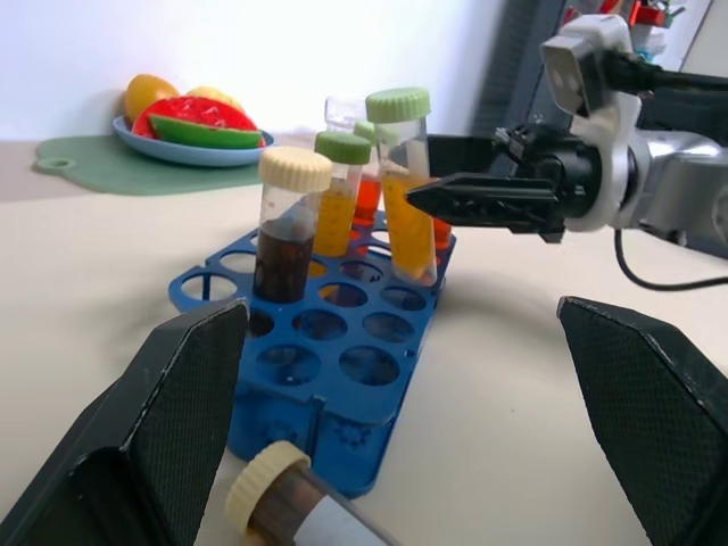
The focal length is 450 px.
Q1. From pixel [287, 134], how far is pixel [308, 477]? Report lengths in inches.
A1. Approximately 28.8 in.

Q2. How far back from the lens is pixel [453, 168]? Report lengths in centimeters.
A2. I'd say 30.9 cm.

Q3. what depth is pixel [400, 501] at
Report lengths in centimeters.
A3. 19.1 cm.

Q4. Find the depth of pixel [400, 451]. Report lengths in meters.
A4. I'd say 0.216 m.

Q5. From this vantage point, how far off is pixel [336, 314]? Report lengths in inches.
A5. I'd estimate 9.2 in.

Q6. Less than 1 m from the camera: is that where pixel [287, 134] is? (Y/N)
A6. Y

